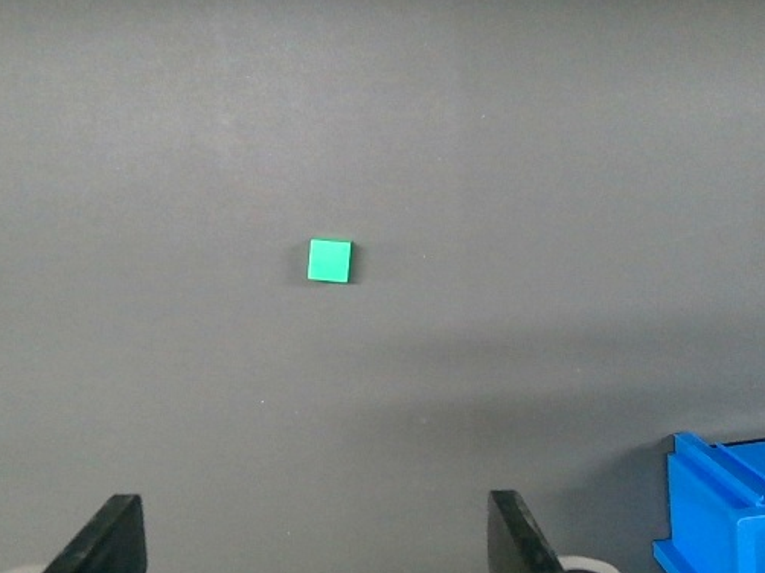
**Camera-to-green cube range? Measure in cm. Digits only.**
53

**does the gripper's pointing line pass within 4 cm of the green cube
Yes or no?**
no

